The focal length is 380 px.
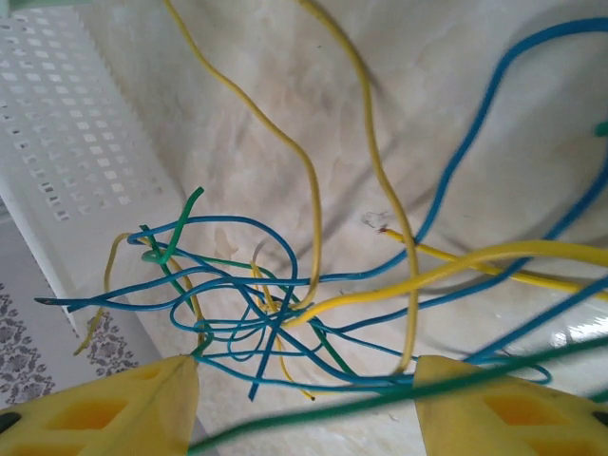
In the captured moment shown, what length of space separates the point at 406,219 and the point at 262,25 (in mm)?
107

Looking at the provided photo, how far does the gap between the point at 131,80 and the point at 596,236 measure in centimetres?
31.2

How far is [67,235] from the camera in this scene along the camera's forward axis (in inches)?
8.81

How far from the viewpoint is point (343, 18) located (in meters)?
0.13

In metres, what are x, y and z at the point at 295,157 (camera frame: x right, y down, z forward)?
(-0.004, -0.037, 0.184)

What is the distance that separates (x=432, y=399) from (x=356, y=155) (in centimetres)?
10.1

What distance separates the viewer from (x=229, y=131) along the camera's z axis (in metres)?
0.22

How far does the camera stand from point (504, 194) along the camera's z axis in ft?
0.38

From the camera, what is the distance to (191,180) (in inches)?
11.18

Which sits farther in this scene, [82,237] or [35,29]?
[35,29]

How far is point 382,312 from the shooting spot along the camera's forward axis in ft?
0.60

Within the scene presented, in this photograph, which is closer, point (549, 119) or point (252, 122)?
point (549, 119)

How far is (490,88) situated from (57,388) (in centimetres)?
82.3

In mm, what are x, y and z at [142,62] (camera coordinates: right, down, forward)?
(-115, -122, 265)

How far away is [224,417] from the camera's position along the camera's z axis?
52.9 centimetres

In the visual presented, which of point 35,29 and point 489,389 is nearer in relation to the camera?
point 489,389

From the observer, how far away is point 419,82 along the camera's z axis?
12.3 centimetres

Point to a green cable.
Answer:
(380, 404)
